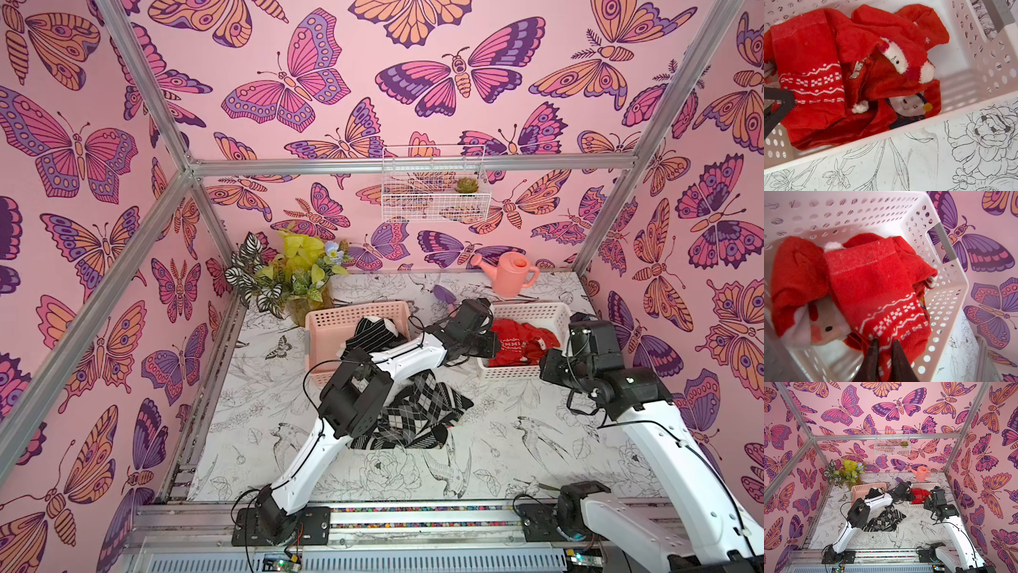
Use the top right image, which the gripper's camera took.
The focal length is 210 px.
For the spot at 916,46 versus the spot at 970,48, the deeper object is the spot at 970,48.
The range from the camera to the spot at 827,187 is 26.9cm.
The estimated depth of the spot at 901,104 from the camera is 26.9cm.
